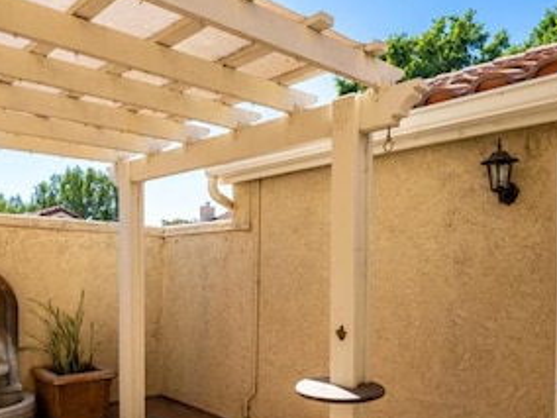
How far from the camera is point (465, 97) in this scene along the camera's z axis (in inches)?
169

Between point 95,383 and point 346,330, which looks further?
point 95,383

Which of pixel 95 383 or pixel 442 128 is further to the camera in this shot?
pixel 95 383

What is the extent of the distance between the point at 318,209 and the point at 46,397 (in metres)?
4.03

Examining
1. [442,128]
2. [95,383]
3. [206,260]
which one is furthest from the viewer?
[206,260]

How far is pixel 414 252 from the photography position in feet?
15.7

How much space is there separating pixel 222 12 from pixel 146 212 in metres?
3.73

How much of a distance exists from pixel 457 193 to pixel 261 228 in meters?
2.40

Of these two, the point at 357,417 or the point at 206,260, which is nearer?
the point at 357,417

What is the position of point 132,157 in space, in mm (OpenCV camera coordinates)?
(-1798, -598, 6104)

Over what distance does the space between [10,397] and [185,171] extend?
11.7 ft

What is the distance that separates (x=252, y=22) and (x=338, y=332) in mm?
2158

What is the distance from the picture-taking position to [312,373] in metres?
5.50

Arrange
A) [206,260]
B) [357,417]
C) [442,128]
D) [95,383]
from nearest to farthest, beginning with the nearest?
[357,417] < [442,128] < [95,383] < [206,260]

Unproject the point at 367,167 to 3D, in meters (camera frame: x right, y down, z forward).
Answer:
(0.63, -0.28, 3.98)

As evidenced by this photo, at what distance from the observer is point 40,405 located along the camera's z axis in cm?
600

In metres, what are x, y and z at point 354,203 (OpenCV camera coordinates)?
(0.51, -0.02, 3.80)

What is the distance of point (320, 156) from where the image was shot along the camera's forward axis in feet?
17.8

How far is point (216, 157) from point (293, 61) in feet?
4.67

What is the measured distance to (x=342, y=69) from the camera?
3593 millimetres

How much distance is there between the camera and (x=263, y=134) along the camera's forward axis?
4.54m

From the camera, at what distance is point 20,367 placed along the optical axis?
6.13m

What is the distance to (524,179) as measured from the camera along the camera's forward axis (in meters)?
4.23
